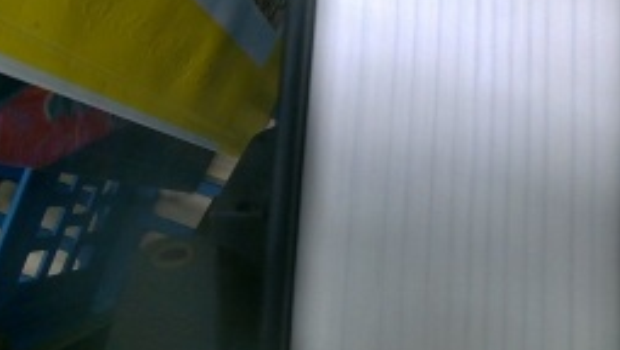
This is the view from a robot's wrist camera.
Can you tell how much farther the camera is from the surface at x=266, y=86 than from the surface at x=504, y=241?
7.0 inches farther.
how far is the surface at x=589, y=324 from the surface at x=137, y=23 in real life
Approximately 4.9 inches.
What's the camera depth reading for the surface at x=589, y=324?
It's 2.3 inches away.
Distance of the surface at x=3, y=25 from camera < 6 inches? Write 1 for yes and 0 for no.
1
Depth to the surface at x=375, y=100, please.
Around 2.4 inches.
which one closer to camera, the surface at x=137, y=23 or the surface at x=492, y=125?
the surface at x=492, y=125
